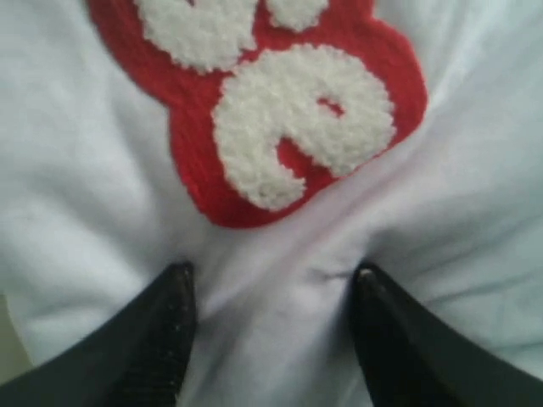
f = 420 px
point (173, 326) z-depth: 97mm.
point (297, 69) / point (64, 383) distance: 78mm.
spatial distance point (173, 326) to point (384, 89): 76mm.
